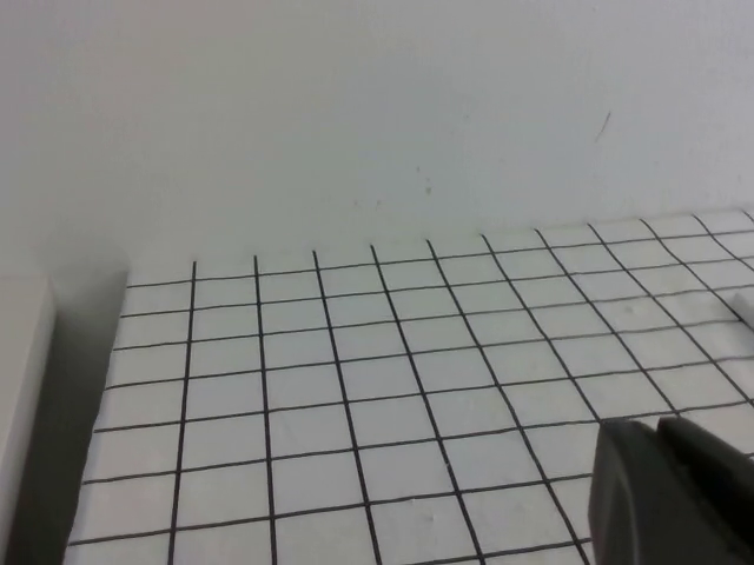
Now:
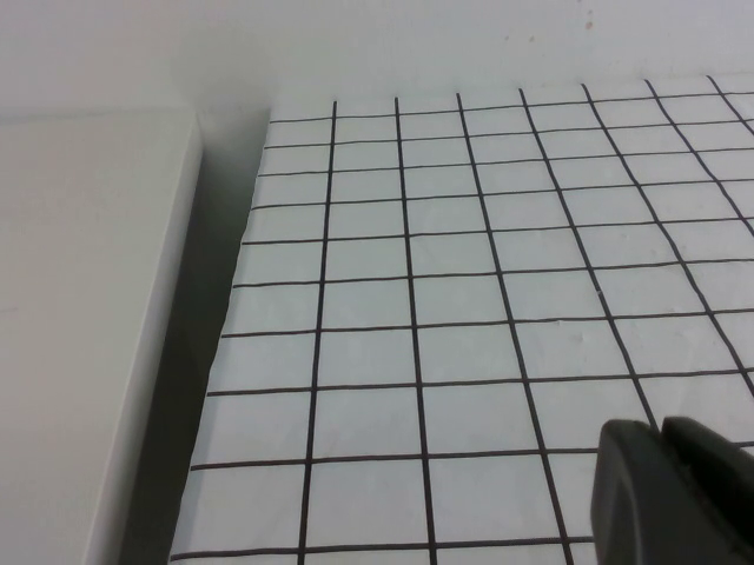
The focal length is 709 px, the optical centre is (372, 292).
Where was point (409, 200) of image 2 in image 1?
[268, 371]
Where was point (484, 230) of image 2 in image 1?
[341, 401]
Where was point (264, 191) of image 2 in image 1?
[119, 367]
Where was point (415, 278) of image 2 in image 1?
[273, 460]
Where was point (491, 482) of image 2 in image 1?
out of view
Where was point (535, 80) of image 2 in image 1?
[385, 238]
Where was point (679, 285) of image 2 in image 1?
[518, 452]
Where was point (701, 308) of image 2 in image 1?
[538, 477]
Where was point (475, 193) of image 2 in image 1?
[332, 360]
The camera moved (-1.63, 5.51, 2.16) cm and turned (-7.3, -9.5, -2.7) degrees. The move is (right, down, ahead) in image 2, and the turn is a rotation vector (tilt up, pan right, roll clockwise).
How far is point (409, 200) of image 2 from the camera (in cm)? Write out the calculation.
Match in image 1: (268, 371)
Lens distortion: small
Without the rotation = (268, 371) rotated by (7.3, 9.5, 2.7) degrees = (385, 278)
Shift in y = 278 − 200 = 78 px
Pixels from centre = 278 − 292 = -14 px
Depth = (focal length × move down − pixels from centre × move ahead) ÷ shift = (709 × 5.51 − (-14) × 2.16) ÷ 78 = (3906.59 − (-30.24)) ÷ 78 = 3936.83 ÷ 78 = 50.5 cm
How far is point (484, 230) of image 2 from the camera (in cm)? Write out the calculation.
Match in image 1: (341, 401)
Lens distortion: small
Without the rotation = (341, 401) rotated by (7.3, 9.5, 2.7) degrees = (456, 311)
Shift in y = 311 − 230 = 81 px
Pixels from centre = 311 − 292 = 19 px
Depth = (focal length × move down − pixels from centre × move ahead) ÷ shift = (709 × 5.51 − 19 × 2.16) ÷ 81 = (3906.59 − 41.04) ÷ 81 = 3865.55 ÷ 81 = 47.7 cm
